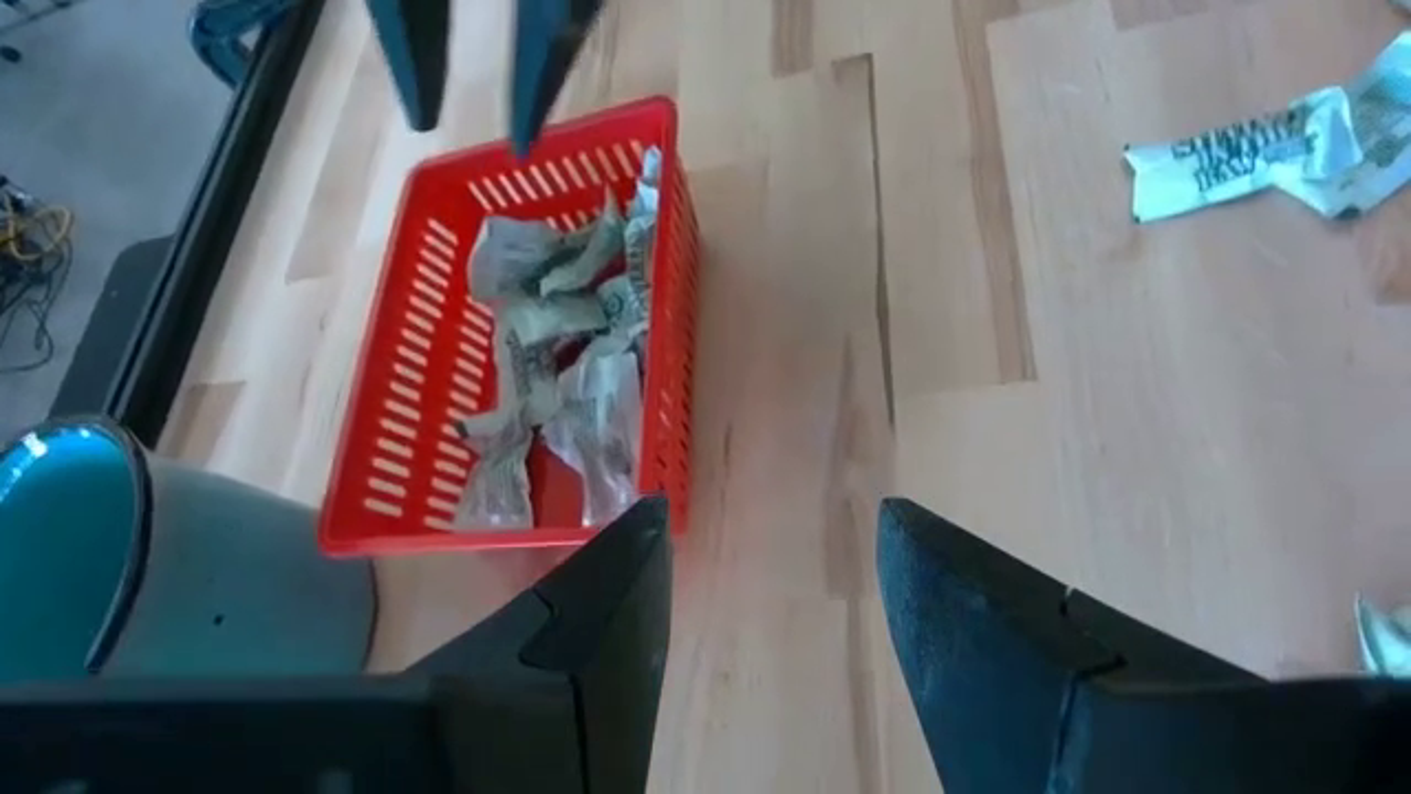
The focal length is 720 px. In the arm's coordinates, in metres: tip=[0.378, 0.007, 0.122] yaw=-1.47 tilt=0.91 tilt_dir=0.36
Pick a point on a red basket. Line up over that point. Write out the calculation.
Red basket: at (424, 382)
Where the gripper would land: (876, 659)
Gap right in the image ≈ -0.147 m
Gap up in the image ≈ 0.098 m
Image right, in the arm's axes = (cos(yaw), sin(yaw)) = (cos(-1.47), sin(-1.47)) = (0.101, -0.995)
Image up, in the arm's axes = (-sin(yaw), cos(yaw)) = (0.995, 0.101)
Move = gap right × image right + gap up × image up = -0.147 × (0.101, -0.995) + 0.098 × (0.995, 0.101) = (0.083, 0.156) m
Target = tip + move = (0.378, 0.007) + (0.083, 0.156) = (0.461, 0.163) m
Distance to move = √(0.083² + 0.156²) = 0.177 m
Lined up already (within 0.02 m)? 0.177 ≥ 0.02, so no
